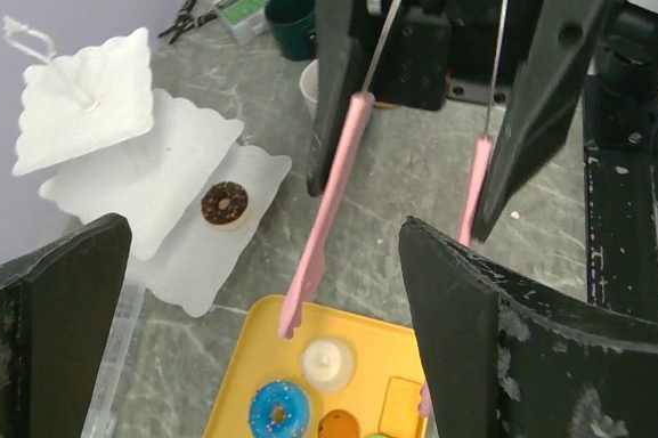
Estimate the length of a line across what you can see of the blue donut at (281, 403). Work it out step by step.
Physical size: about 6.4 cm
Edges: (250, 408), (309, 408)
Size in the image = 309 - 250 = 59 px
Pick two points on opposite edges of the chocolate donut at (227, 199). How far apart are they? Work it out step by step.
Physical size: about 6.3 cm
Edges: (213, 225), (235, 184)
Size in the image = sqrt((235 - 213)^2 + (225 - 184)^2) = 47 px
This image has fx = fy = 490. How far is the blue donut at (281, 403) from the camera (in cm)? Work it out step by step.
Depth = focal length * physical size / size in the image = 490 * 6.4 / 59 = 53.2 cm
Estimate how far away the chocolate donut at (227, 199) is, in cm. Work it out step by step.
Depth = focal length * physical size / size in the image = 490 * 6.3 / 47 = 65.7 cm
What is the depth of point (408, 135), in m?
0.68
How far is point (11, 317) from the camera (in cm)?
8.5
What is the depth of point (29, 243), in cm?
71.9
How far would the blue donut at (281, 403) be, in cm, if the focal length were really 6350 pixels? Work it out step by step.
Depth = focal length * physical size / size in the image = 6350 * 6.4 / 59 = 688.8 cm
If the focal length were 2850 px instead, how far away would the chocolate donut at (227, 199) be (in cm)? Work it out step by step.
Depth = focal length * physical size / size in the image = 2850 * 6.3 / 47 = 382.0 cm
